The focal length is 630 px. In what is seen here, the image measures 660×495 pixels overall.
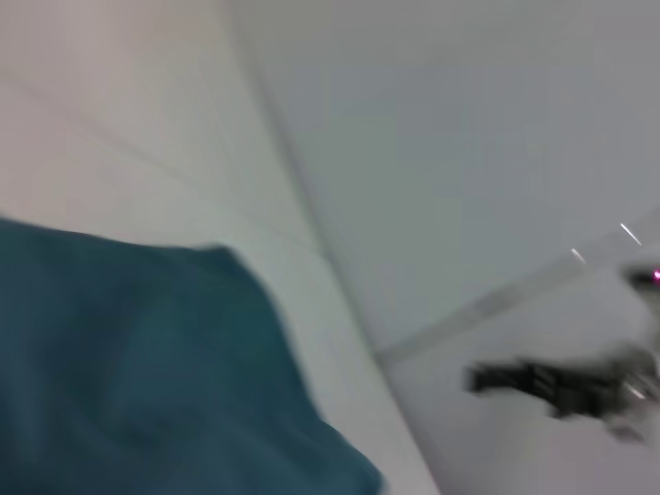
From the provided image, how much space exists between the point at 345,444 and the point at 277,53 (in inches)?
28.94

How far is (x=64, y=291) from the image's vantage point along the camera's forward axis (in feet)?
1.077

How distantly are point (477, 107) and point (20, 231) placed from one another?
730 mm

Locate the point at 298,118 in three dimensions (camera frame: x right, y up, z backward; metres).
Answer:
(-0.041, 0.223, -1.047)

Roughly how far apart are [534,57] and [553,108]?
0.272 feet

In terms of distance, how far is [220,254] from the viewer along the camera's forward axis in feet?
1.748

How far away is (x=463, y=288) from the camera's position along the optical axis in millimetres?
874

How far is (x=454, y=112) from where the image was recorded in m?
0.929

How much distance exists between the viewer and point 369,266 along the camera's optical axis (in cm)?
94.0

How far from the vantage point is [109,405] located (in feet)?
1.047

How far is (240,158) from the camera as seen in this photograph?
0.708 meters

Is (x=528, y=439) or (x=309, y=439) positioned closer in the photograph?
(x=309, y=439)

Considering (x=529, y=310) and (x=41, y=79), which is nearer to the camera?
(x=41, y=79)

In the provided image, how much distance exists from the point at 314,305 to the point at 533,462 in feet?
1.172

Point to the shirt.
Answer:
(135, 372)

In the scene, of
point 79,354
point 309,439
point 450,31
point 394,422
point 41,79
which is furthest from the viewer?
point 450,31

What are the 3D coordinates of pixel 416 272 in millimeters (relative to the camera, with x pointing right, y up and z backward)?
(134, -31, -907)

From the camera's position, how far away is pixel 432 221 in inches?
35.91
